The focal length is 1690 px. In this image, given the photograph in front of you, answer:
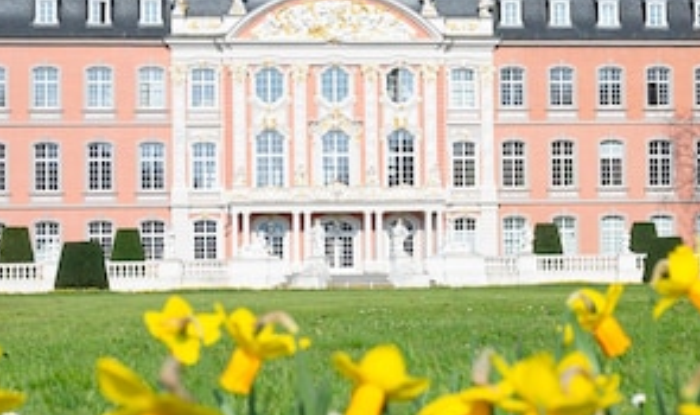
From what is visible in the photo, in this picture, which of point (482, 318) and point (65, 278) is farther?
point (65, 278)

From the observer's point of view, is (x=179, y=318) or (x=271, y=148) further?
(x=271, y=148)

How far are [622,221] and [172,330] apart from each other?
1878 inches

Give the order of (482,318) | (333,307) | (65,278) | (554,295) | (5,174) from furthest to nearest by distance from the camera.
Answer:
(5,174)
(65,278)
(554,295)
(333,307)
(482,318)

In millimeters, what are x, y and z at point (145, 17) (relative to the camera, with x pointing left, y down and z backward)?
(5810, -5424, -48644)

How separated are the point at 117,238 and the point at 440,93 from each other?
1014 centimetres

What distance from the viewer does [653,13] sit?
161 feet

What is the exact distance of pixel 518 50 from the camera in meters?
48.8

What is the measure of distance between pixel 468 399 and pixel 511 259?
134 ft

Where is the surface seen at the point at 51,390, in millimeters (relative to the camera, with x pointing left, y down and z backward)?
(1220, 746, -7094)

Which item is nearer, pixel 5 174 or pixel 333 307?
pixel 333 307

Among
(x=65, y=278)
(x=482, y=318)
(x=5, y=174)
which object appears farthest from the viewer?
(x=5, y=174)

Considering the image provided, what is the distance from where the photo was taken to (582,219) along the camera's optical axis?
4918 centimetres

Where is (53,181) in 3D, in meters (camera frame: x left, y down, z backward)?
(8.39, -0.76, -48.82)

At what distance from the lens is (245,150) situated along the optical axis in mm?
47679

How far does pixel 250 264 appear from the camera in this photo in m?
44.0

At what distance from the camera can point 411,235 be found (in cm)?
4786

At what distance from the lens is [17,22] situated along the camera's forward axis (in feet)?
159

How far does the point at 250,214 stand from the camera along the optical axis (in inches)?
1866

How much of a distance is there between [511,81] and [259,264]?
9973 mm

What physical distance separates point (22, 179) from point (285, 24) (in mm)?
8734

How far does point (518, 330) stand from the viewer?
36.5ft

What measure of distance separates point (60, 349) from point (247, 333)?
8.38 meters
